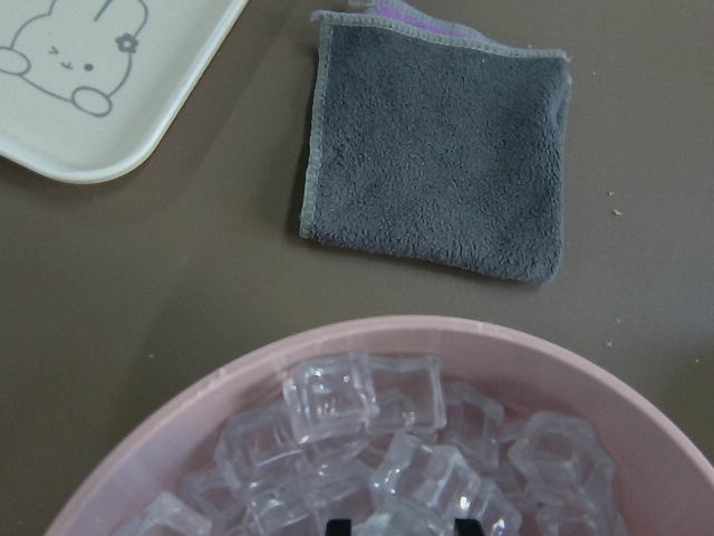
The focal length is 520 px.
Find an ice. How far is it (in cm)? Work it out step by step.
Pixel: (328, 391)
Endpoints: (286, 405), (373, 388)
Span in pixels = sqrt((373 - 286)^2 + (405 - 388)^2) = 89 px
True span ≈ 2.6 cm
Distance = focal length * true span / span in pixels = 520 * 2.6 / 89 = 15.2 cm
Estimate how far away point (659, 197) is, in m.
0.270
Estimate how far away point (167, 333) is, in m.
0.218
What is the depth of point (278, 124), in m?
0.247
